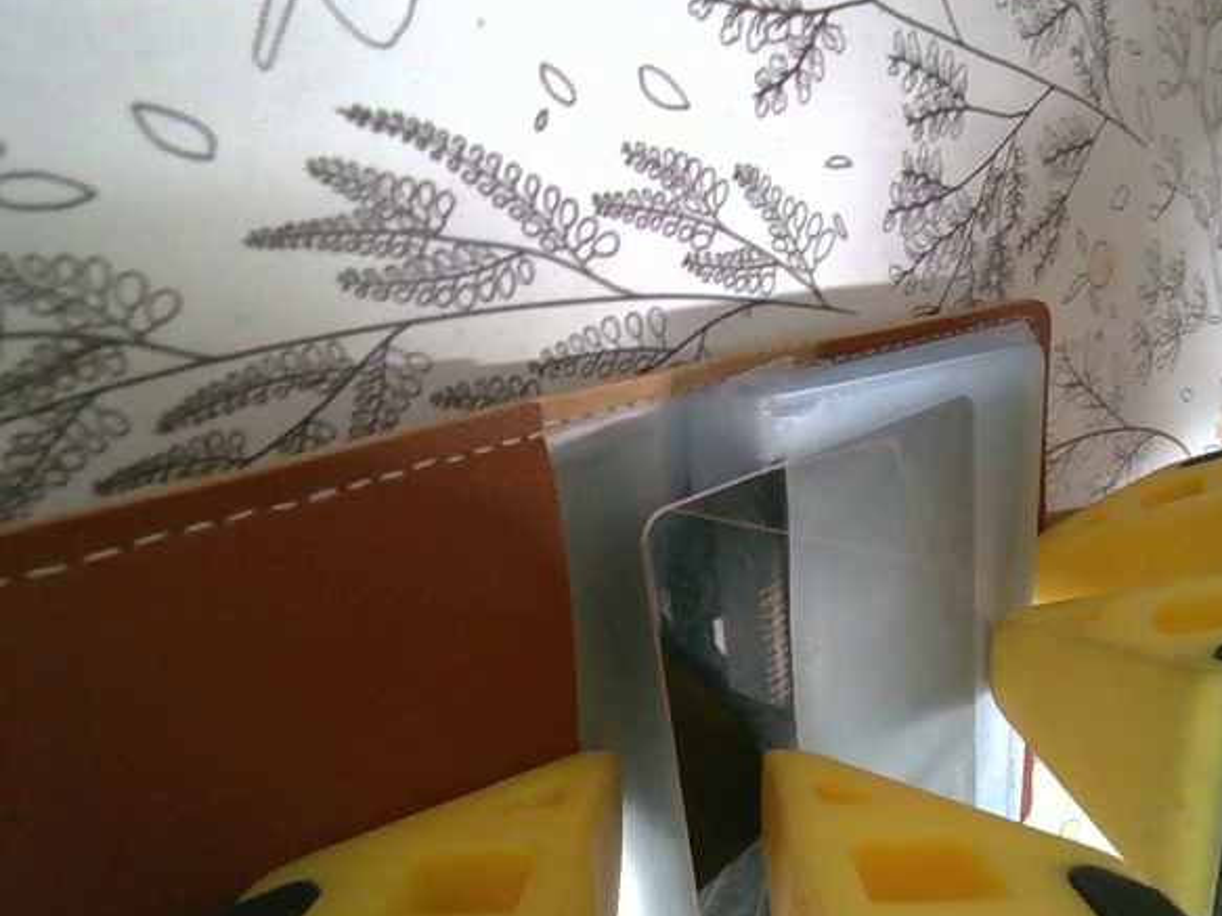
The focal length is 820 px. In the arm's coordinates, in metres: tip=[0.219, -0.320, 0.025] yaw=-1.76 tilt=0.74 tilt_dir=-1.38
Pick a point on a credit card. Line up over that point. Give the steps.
Credit card: at (726, 634)
Going straight down, the gripper lands at: (693, 786)
Offset right in the image: about 0.003 m
Offset up in the image: about 0.019 m
Image right, in the arm's axes = (cos(yaw), sin(yaw)) = (cos(-1.76), sin(-1.76)) = (-0.188, -0.982)
Image up, in the arm's axes = (-sin(yaw), cos(yaw)) = (0.982, -0.188)
Move = offset right * image right + offset up * image up = 0.003 * (-0.188, -0.982) + 0.019 * (0.982, -0.188) = (0.018, -0.007) m
New position = tip + move = (0.219, -0.320) + (0.018, -0.007) = (0.237, -0.327) m
Length of the move = sqrt(0.018^2 + (-0.007)^2) = 0.019 m
Lined up before the move (within 0.02 m)? 0.019 < 0.02, so yes
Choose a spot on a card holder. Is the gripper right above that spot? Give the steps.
Card holder: at (273, 634)
Going straight down, the gripper lands at: (693, 786)
Offset right in the image: about -0.042 m
Offset up in the image: about 0.029 m
Image right, in the arm's axes = (cos(yaw), sin(yaw)) = (cos(-1.76), sin(-1.76)) = (-0.188, -0.982)
Image up, in the arm's axes = (-sin(yaw), cos(yaw)) = (0.982, -0.188)
Move = offset right * image right + offset up * image up = -0.042 * (-0.188, -0.982) + 0.029 * (0.982, -0.188) = (0.036, 0.036) m
New position = tip + move = (0.219, -0.320) + (0.036, 0.036) = (0.255, -0.284) m
Length of the move = sqrt(0.036^2 + 0.036^2) = 0.051 m
Lined up (within 0.02 m)? 0.051 >= 0.02, so no
